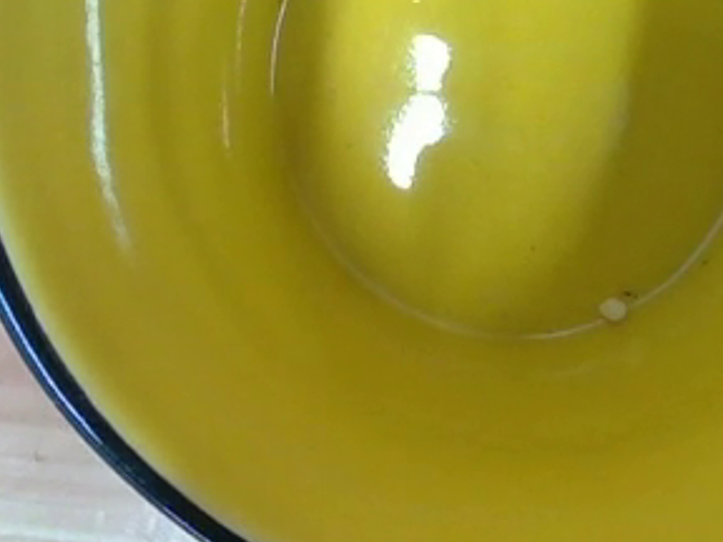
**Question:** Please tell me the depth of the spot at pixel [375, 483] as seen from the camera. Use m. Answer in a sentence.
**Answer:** The z-distance from the camera to the spot at pixel [375, 483] is 0.101 metres.

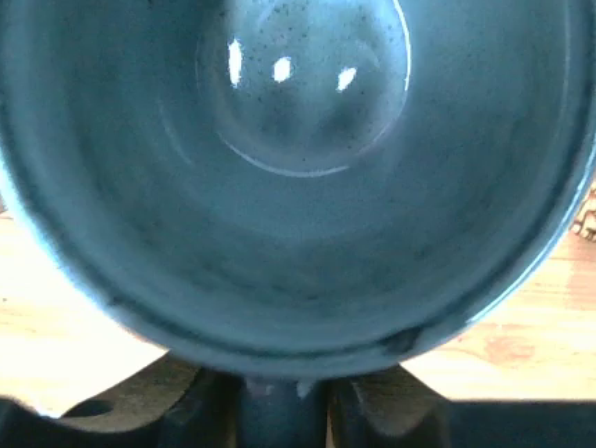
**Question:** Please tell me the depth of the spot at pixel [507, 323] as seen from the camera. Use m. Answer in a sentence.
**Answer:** The z-distance from the camera to the spot at pixel [507, 323] is 0.183 metres.

